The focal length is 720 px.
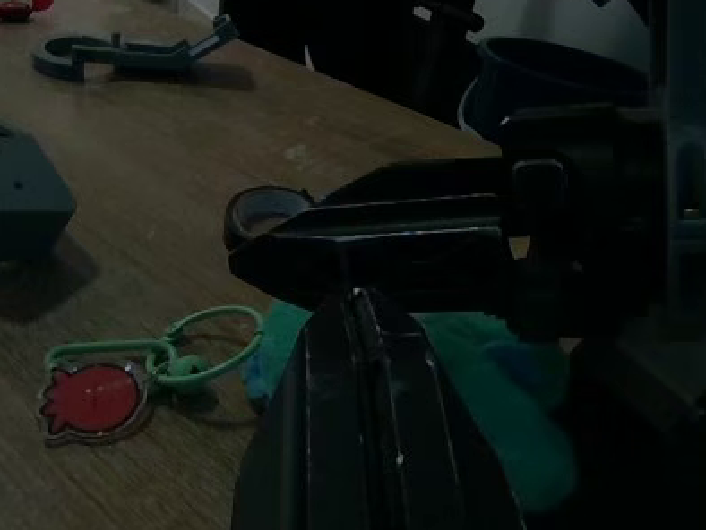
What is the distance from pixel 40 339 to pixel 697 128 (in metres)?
0.220

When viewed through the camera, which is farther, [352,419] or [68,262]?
[68,262]

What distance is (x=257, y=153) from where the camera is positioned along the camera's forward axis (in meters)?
0.424

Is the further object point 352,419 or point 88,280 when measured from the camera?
point 88,280

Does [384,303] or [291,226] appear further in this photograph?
[291,226]

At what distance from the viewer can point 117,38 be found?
0.503 metres

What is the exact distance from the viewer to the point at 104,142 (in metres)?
0.407

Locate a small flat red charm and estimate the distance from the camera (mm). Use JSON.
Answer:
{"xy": [92, 398], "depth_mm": 241}

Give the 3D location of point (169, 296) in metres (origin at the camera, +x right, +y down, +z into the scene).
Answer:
(-0.075, 0.013, 0.296)

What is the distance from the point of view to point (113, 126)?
1.405 feet

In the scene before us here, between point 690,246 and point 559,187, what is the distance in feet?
0.103

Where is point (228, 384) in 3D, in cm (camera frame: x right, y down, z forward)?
(-4.4, 4.2, 25.9)

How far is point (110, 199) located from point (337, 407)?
302mm

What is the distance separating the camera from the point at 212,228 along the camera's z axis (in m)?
0.345

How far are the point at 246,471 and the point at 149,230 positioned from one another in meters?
0.269

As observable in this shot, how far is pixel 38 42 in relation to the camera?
0.503m

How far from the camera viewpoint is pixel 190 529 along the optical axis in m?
0.207

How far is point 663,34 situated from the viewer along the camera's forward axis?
172mm
